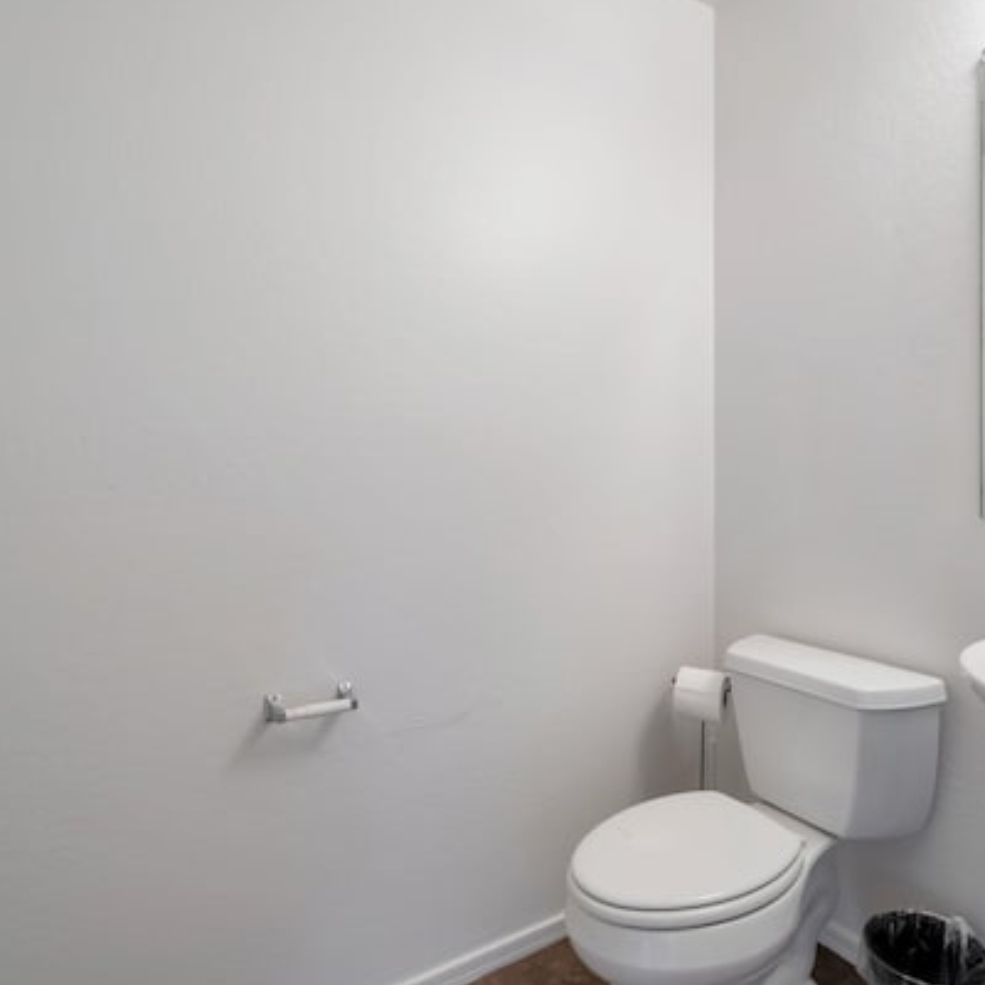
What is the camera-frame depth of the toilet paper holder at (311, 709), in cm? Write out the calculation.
Edges: (262, 712), (357, 696)
Physical span across the line of sight ≈ 18.0 cm
Span in the image = sqrt((357 - 262)^2 + (712 - 696)^2) = 96 px
Focal length ≈ 700 px
Depth = focal length * physical span / span in the image = 700 * 18.0 / 96 = 131.2 cm
